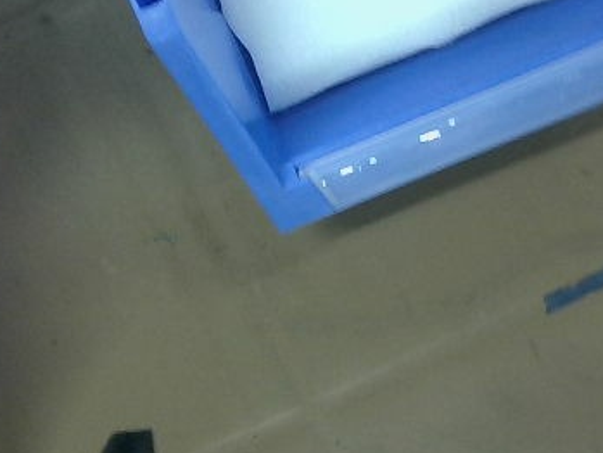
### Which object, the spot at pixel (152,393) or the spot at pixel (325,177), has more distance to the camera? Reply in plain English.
The spot at pixel (152,393) is the more distant one.

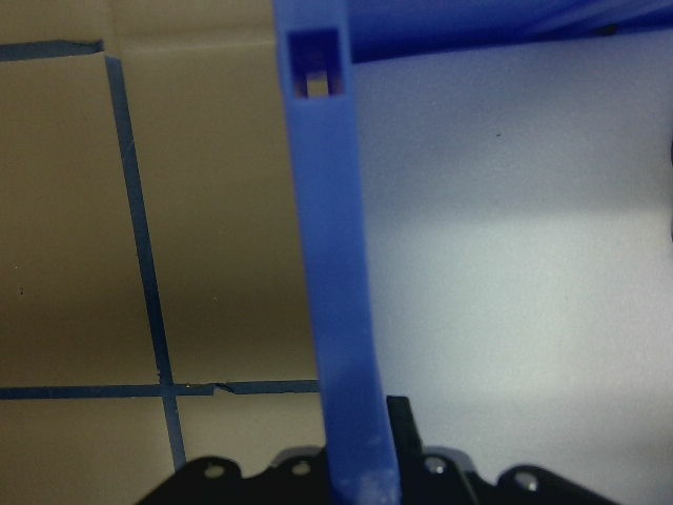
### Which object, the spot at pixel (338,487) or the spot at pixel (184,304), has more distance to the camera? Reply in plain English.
The spot at pixel (184,304) is the more distant one.

